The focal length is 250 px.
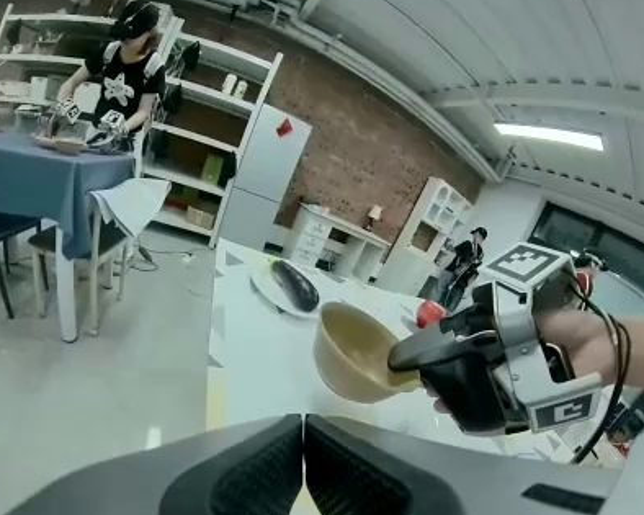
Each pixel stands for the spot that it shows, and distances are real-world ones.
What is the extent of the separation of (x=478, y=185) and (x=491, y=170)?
577 millimetres

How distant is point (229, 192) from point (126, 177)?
129.6 centimetres

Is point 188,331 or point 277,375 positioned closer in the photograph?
point 277,375

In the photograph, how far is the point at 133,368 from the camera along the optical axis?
83.3 cm

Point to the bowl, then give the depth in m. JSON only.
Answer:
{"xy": [360, 350], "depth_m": 0.263}

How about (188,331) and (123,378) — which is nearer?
(123,378)

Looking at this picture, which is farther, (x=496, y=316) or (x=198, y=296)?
(x=198, y=296)

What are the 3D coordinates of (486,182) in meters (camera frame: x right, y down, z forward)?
(2.882, -1.384, 3.981)

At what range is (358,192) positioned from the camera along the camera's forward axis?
3366 mm

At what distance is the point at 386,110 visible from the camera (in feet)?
10.087

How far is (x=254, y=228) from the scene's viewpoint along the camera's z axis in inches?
98.57

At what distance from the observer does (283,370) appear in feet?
0.832

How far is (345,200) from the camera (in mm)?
3352

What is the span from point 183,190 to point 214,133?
719mm

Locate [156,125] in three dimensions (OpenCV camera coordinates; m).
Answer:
(-1.431, -1.233, 1.838)

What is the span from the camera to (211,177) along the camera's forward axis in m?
2.357

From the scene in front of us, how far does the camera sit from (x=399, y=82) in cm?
255.9

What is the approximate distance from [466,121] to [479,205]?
1473mm
